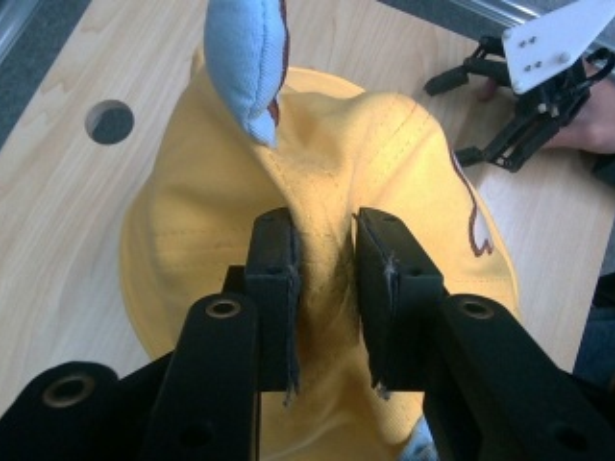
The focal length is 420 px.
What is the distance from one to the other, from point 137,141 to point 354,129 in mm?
346

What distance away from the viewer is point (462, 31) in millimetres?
1211

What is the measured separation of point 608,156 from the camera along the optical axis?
1.378 ft

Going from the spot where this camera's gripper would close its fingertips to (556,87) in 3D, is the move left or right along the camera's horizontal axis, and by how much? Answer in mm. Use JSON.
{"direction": "right", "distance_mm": 196}

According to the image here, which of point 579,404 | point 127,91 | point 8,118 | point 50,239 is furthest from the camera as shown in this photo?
point 8,118

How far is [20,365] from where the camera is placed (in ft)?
1.185

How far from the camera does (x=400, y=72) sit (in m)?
0.454

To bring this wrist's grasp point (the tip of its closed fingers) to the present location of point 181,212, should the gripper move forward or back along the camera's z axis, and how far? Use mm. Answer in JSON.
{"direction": "forward", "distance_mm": 26}

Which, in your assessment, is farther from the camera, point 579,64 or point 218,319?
point 579,64

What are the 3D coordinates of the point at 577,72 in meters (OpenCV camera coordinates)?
(0.224, -0.132, 0.357)

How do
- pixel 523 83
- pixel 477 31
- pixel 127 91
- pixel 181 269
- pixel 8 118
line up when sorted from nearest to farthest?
1. pixel 181 269
2. pixel 523 83
3. pixel 127 91
4. pixel 8 118
5. pixel 477 31

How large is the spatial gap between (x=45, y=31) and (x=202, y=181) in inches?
48.99

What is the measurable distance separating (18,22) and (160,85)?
959 millimetres

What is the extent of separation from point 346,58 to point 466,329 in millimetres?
433

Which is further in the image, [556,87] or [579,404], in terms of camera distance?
[556,87]

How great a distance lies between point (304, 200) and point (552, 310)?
405mm

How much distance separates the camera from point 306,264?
95mm

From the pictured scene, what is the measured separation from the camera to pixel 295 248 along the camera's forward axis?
9.4cm

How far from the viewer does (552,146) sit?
44.7cm

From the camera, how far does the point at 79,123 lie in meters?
0.408

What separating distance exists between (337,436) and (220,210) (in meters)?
0.076

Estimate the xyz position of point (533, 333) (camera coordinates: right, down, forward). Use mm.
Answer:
(215, 98, 409)

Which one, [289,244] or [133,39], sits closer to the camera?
[289,244]

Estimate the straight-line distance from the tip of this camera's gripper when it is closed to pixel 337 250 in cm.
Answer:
1.6

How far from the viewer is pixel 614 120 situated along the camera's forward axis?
1.249 ft

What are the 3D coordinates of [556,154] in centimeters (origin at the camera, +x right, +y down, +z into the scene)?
(25.9, -7.9, 44.6)

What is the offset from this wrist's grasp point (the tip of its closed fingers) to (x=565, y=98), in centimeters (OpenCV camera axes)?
(19.4, -10.8, 21.7)
